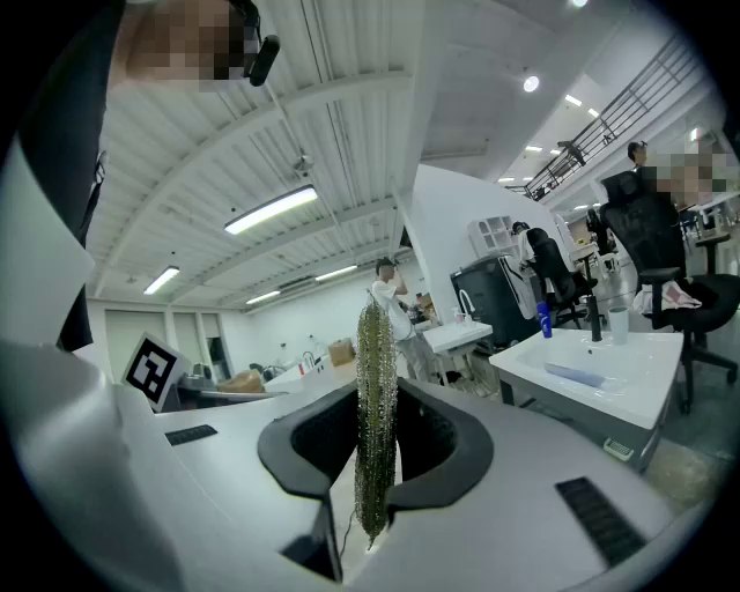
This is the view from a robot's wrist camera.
Relative to the camera, is point (266, 215) farther off than the scrubber at (376, 406)?
1. No
2. Yes
-> 2
How far is point (508, 230) from where the picture was taken?
1. 5.60 m
2. 2.75 m
-> 2
I'm checking: point (266, 326) further than 2 m from the camera?
1. No
2. Yes
-> 2
Does point (350, 252) sit beyond the 3 m mark from the camera?
1. No
2. Yes
-> 2
Find the depth of point (302, 224).
1. 2.61 m
2. 4.66 m
-> 1
What's the camera's distance to point (513, 328)?
1. 1.52 m
2. 0.45 m
3. 0.83 m
4. 2.79 m
-> 1
